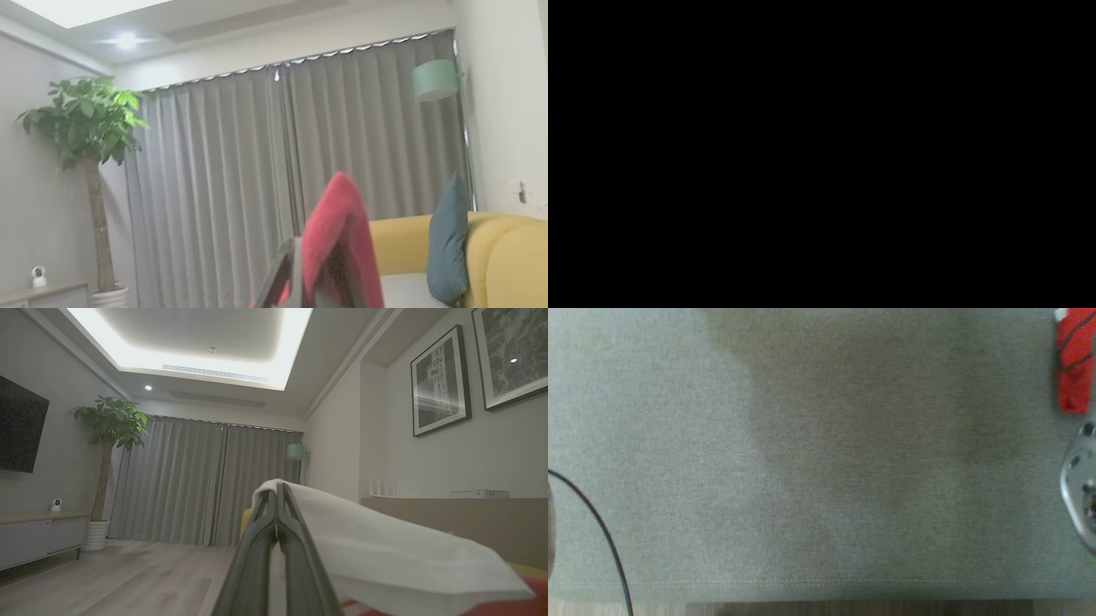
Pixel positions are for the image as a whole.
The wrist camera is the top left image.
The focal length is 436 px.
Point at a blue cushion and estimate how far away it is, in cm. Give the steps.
Pixel: (450, 242)
Edge pixels: (447, 185), (447, 305)
Span in the image = 305 − 185 = 120 px
Real span ≈ 45.8 cm
Distance from the camera = focal length × real span ÷ span in the image = 436 × 45.8 ÷ 120 = 166.4 cm
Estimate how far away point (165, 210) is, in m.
3.954
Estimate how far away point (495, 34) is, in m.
2.142
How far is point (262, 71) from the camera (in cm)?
373.9
